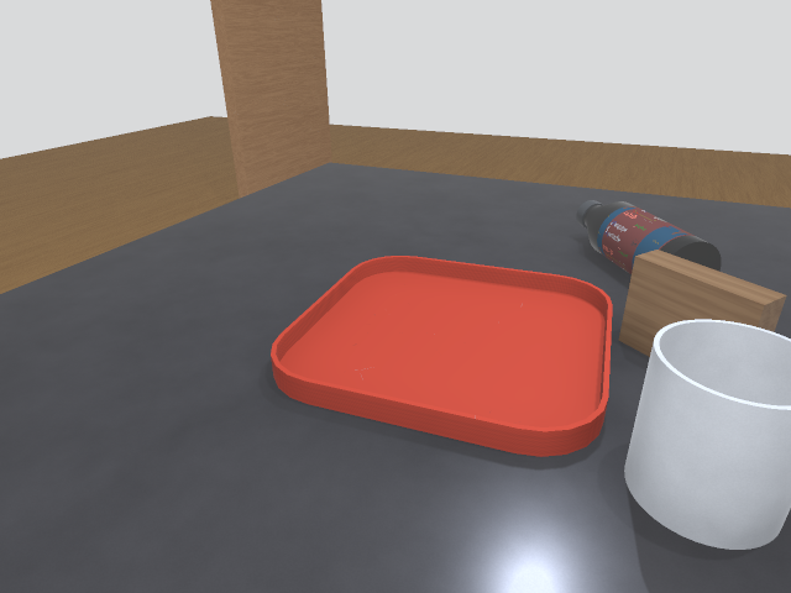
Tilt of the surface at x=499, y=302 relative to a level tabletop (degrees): 0
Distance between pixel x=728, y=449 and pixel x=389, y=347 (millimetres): 227
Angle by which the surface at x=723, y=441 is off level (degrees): 90
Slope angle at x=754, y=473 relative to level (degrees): 90
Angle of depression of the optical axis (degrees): 27
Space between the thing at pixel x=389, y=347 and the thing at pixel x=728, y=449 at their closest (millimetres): 20
